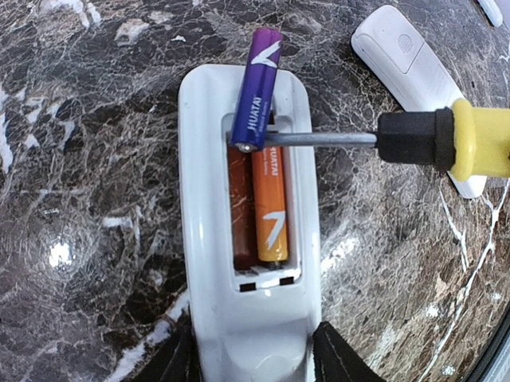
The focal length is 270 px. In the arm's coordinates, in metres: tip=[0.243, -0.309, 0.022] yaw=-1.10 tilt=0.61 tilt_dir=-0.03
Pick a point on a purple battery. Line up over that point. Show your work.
Purple battery: pixel (253, 103)
Going straight down, the gripper lands at: (254, 336)
Error right in the image ~ -0.007 m
Error up in the image ~ 0.077 m
Image right, in the arm's axes = (cos(yaw), sin(yaw)) = (cos(-1.10), sin(-1.10)) = (0.454, -0.891)
Image up, in the arm's axes = (-sin(yaw), cos(yaw)) = (0.891, 0.454)
Move = error right * image right + error up * image up = -0.007 * (0.454, -0.891) + 0.077 * (0.891, 0.454) = (0.065, 0.041) m
New position = tip + move = (0.243, -0.309) + (0.065, 0.041) = (0.308, -0.268) m
Length of the move = sqrt(0.065**2 + 0.041**2) = 0.077 m
Already lined up (within 0.02 m)? 0.077 >= 0.02, so no
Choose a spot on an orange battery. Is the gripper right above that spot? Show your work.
Orange battery: pixel (266, 161)
Going straight down, the gripper lands at: (254, 336)
Error right in the image ~ 0.001 m
Error up in the image ~ 0.063 m
Image right, in the arm's axes = (cos(yaw), sin(yaw)) = (cos(-1.10), sin(-1.10)) = (0.454, -0.891)
Image up, in the arm's axes = (-sin(yaw), cos(yaw)) = (0.891, 0.454)
Move = error right * image right + error up * image up = 0.001 * (0.454, -0.891) + 0.063 * (0.891, 0.454) = (0.057, 0.028) m
New position = tip + move = (0.243, -0.309) + (0.057, 0.028) = (0.300, -0.281) m
Length of the move = sqrt(0.057**2 + 0.028**2) = 0.064 m
Lined up (within 0.02 m)? 0.064 >= 0.02, so no
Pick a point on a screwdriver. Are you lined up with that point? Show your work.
Screwdriver: pixel (463, 139)
Going straight down, the gripper lands at: (254, 336)
Error right in the image ~ 0.023 m
Error up in the image ~ 0.058 m
Image right, in the arm's axes = (cos(yaw), sin(yaw)) = (cos(-1.10), sin(-1.10)) = (0.454, -0.891)
Image up, in the arm's axes = (-sin(yaw), cos(yaw)) = (0.891, 0.454)
Move = error right * image right + error up * image up = 0.023 * (0.454, -0.891) + 0.058 * (0.891, 0.454) = (0.062, 0.006) m
New position = tip + move = (0.243, -0.309) + (0.062, 0.006) = (0.305, -0.303) m
Length of the move = sqrt(0.062**2 + 0.006**2) = 0.062 m
Lined up (within 0.02 m)? 0.062 >= 0.02, so no
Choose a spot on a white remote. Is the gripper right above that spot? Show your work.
White remote: pixel (385, 40)
Going straight down, the gripper lands at: (254, 336)
Error right in the image ~ 0.073 m
Error up in the image ~ 0.135 m
Image right, in the arm's axes = (cos(yaw), sin(yaw)) = (cos(-1.10), sin(-1.10)) = (0.454, -0.891)
Image up, in the arm's axes = (-sin(yaw), cos(yaw)) = (0.891, 0.454)
Move = error right * image right + error up * image up = 0.073 * (0.454, -0.891) + 0.135 * (0.891, 0.454) = (0.153, -0.004) m
New position = tip + move = (0.243, -0.309) + (0.153, -0.004) = (0.396, -0.313) m
Length of the move = sqrt(0.153**2 + (-0.004)**2) = 0.153 m
Lined up (within 0.02 m)? 0.153 >= 0.02, so no
